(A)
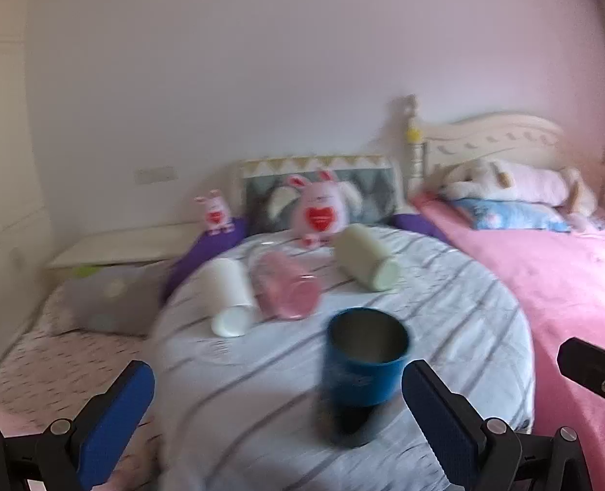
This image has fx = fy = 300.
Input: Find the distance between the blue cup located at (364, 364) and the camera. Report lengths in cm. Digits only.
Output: 17.7
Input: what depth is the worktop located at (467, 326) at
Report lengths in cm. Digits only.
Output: 35.1
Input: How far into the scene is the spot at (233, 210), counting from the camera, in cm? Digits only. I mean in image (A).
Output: 130.4
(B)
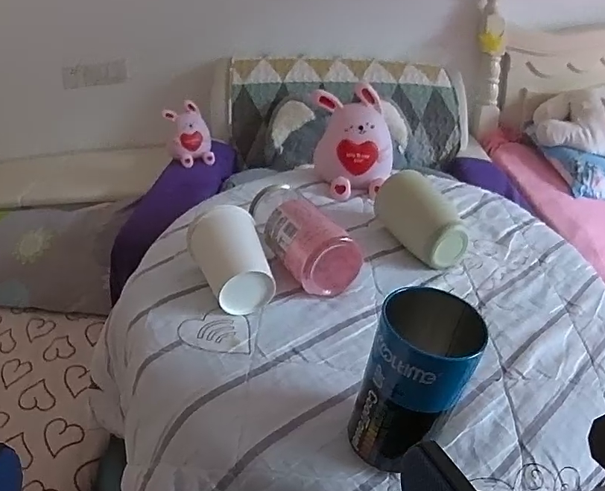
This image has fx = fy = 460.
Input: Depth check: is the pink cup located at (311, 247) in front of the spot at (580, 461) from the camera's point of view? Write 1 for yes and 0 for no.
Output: 0
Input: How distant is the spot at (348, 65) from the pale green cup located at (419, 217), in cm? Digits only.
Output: 97.6
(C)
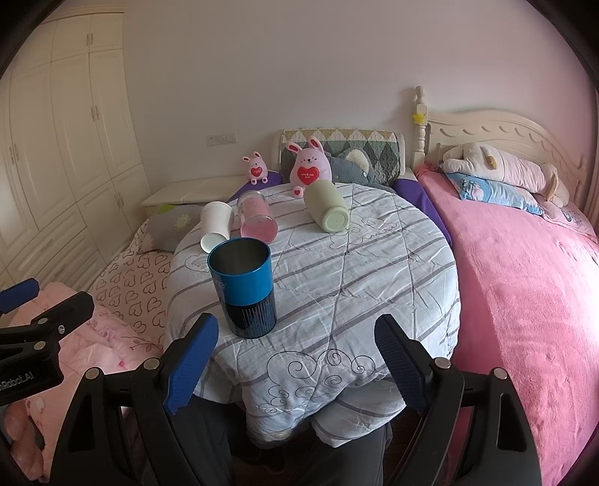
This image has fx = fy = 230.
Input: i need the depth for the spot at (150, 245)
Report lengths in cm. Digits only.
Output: 125.1
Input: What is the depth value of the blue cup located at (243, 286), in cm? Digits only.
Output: 21.7
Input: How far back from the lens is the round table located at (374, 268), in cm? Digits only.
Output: 34.9
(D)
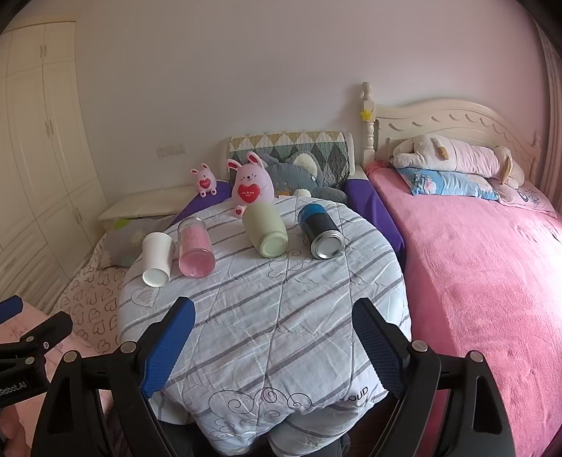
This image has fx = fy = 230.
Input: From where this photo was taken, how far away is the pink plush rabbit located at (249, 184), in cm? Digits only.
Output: 57.5
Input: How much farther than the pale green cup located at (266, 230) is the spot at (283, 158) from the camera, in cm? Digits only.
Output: 77.3
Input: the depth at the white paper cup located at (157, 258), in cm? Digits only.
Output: 37.8
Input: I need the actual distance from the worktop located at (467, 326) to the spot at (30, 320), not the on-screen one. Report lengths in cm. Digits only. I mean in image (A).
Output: 219.0
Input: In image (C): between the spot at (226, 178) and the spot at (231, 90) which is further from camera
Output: spot at (226, 178)
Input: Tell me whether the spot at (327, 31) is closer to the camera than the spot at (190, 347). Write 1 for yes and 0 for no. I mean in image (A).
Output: 0
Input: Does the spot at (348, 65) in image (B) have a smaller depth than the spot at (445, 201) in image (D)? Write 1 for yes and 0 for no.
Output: 0
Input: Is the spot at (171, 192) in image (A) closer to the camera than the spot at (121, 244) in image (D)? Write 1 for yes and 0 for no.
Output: 0
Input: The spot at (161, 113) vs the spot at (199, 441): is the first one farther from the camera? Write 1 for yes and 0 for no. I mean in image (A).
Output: 1
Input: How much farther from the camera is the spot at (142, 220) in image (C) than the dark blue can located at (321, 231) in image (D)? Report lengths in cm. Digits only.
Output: 147.9
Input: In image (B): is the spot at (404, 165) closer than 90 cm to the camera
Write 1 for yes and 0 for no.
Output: 0
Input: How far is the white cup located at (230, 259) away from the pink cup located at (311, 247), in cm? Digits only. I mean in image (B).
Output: 7.4
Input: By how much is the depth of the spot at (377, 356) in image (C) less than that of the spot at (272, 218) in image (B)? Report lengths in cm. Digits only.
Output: 23.6
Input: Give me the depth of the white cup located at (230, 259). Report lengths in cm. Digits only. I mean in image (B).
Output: 40.6
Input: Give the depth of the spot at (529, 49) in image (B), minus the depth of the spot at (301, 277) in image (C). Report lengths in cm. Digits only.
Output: 92.9
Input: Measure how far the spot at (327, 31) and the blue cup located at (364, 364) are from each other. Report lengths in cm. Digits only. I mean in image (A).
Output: 148.3
